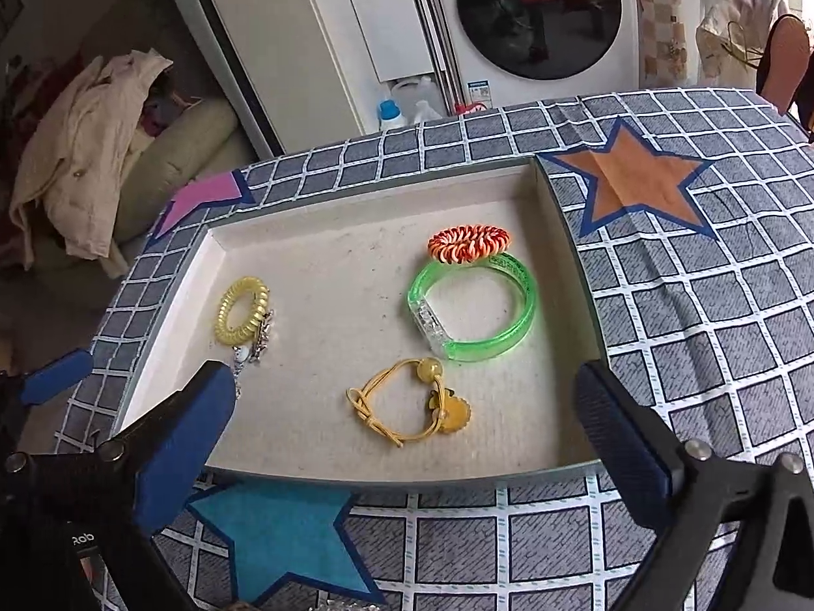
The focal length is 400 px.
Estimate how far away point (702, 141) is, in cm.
28.4
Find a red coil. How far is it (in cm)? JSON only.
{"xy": [458, 245], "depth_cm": 23.5}
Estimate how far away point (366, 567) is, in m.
0.148
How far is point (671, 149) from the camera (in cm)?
28.7
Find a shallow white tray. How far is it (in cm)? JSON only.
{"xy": [338, 266], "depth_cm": 29.5}
